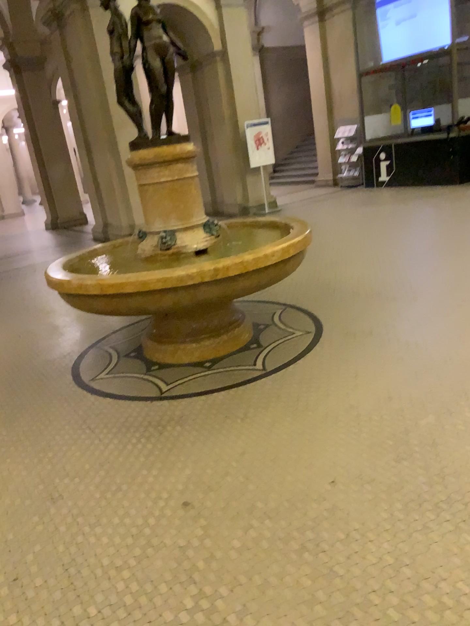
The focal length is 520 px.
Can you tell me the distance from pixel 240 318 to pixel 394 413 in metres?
1.83

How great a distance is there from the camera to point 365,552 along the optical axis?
1.83 metres

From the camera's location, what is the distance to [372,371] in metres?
3.15

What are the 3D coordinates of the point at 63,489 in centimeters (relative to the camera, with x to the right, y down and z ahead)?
(-81, 87, 246)

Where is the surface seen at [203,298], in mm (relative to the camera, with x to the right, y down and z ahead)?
(-187, -48, 3158)

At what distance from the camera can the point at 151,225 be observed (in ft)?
12.2

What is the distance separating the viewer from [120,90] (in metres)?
3.56

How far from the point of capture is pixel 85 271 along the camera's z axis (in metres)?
3.43

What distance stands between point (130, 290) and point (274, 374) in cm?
105

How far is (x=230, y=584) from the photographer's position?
5.88 feet

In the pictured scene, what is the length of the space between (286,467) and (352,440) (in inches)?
14.3

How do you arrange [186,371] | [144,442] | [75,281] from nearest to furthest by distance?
1. [144,442]
2. [75,281]
3. [186,371]

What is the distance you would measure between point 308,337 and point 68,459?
1883mm

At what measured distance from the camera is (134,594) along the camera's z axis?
181 centimetres

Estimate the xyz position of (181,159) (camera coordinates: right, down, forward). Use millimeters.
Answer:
(-363, -1014, 3572)

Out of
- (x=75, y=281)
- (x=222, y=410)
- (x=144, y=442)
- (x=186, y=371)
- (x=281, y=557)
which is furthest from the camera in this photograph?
(x=186, y=371)

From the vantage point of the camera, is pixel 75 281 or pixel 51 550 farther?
pixel 75 281

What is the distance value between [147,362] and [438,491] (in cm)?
229

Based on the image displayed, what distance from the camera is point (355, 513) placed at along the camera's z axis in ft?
6.63

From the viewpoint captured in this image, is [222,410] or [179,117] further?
[179,117]

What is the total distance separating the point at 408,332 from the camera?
3.62 metres

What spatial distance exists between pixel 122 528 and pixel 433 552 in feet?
3.94

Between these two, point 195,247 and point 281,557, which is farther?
point 195,247
